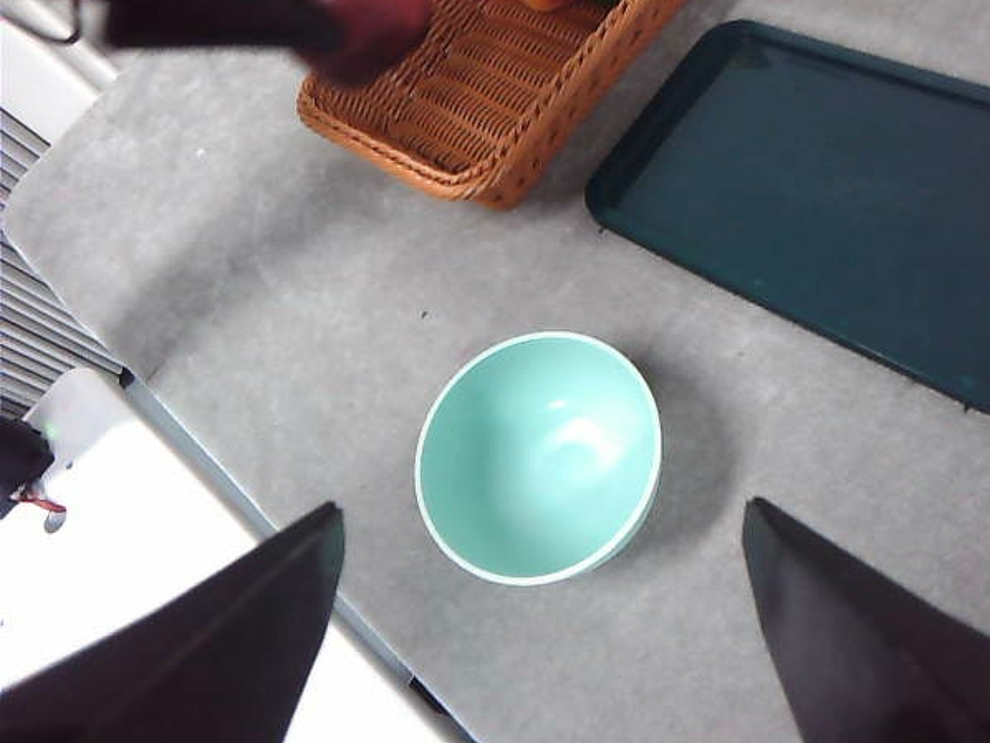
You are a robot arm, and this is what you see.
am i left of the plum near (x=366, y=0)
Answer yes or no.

no

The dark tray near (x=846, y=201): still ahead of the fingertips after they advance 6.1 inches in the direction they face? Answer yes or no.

yes

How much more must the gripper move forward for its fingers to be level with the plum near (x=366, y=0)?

Estimated 22.6 centimetres.

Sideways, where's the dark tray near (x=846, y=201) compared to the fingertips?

My estimate is 16.1 centimetres to the right.

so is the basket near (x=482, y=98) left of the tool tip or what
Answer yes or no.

yes

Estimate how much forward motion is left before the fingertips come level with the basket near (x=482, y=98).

44.2 centimetres.

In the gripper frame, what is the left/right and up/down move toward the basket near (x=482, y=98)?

The gripper should go 4.2 centimetres to the left and 4.4 centimetres up.

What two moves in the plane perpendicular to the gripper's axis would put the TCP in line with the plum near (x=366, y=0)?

The in-plane displacement from the gripper axis to the plum near (x=366, y=0) amounts to 7.1 centimetres to the left and 9.2 centimetres up.

